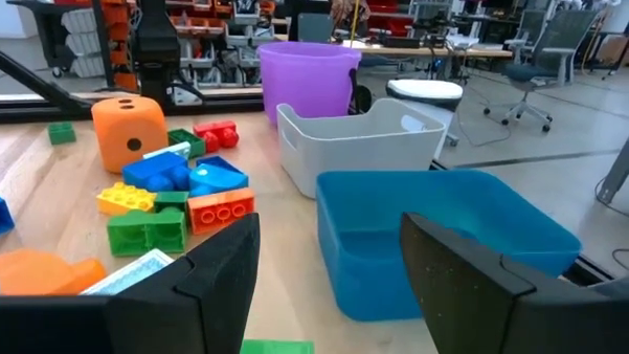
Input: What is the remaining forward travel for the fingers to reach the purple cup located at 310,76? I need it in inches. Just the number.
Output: 17.5
